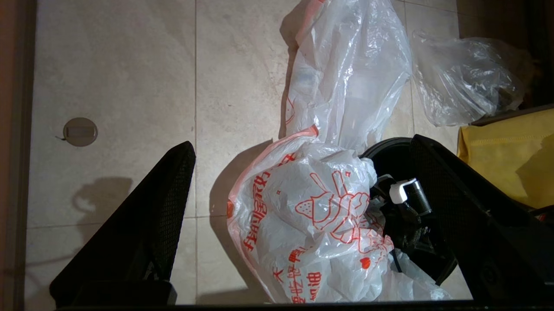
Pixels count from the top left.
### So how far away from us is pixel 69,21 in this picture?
approx. 0.564 m

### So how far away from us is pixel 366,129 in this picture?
approx. 0.642 m

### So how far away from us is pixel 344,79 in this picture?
approx. 0.637 m

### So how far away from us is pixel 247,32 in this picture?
approx. 0.683 m

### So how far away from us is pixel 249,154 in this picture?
approx. 0.659 m

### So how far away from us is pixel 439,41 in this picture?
approx. 0.829 m

